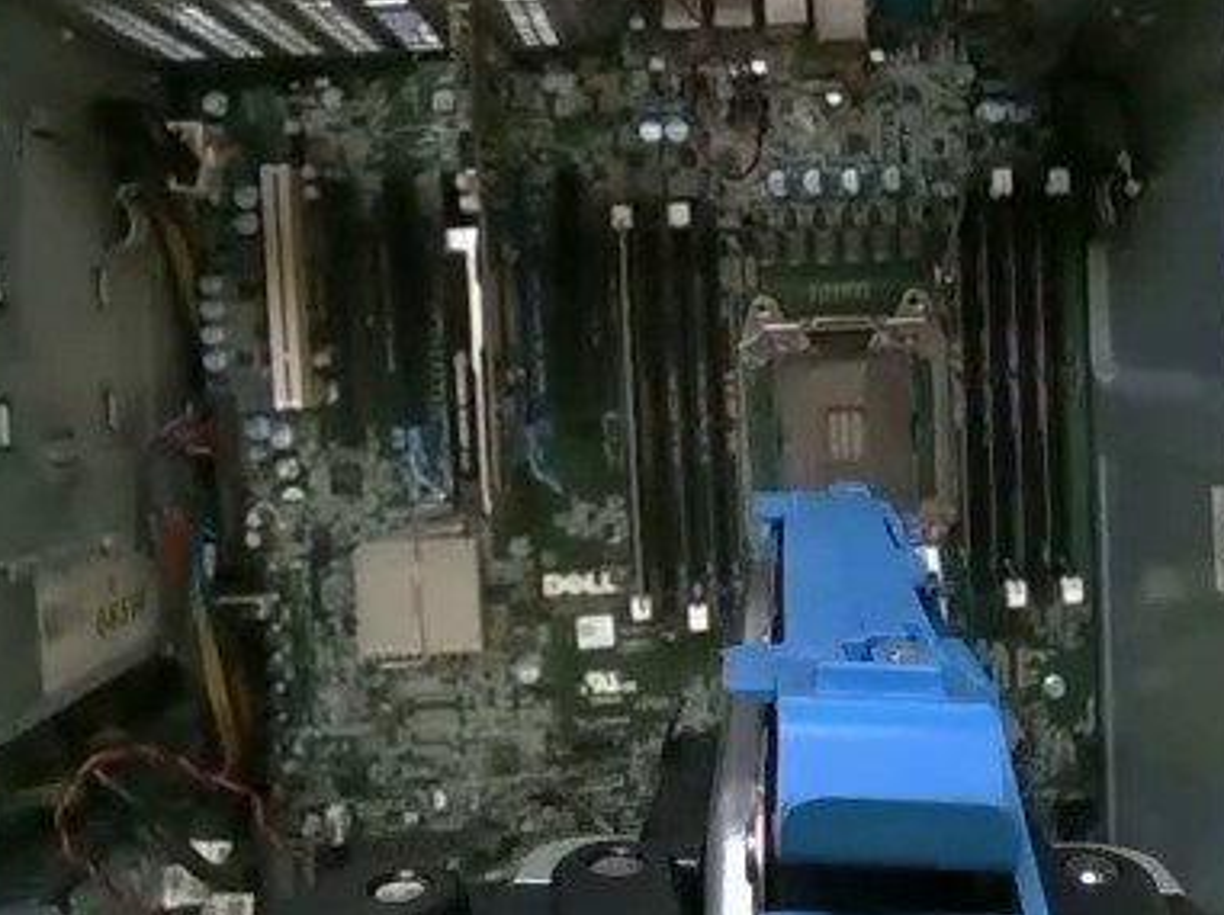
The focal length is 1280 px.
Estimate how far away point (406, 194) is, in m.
0.460
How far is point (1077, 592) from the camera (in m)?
0.462
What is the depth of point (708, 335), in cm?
46.3
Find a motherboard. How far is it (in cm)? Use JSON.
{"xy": [541, 309], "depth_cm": 46.1}
